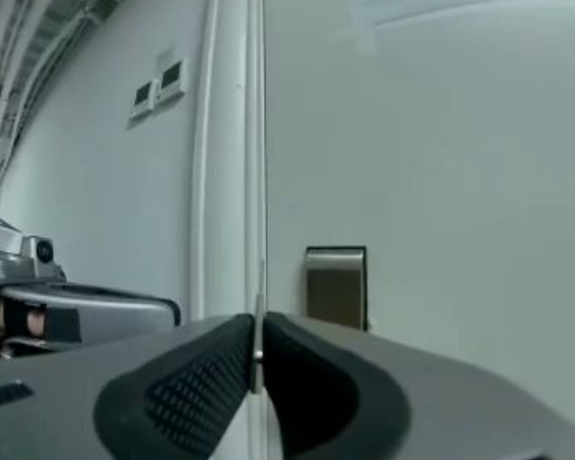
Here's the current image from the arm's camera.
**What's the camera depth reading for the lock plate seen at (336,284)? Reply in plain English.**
11.1 inches.

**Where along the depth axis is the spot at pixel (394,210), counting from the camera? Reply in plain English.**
10.3 inches or so.

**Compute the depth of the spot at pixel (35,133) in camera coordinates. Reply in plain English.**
Estimated at 50.2 inches.

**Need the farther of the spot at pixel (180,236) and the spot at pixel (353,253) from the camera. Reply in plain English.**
I'd go with the spot at pixel (180,236).

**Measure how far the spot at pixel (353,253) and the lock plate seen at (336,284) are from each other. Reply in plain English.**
Approximately 1.6 inches.

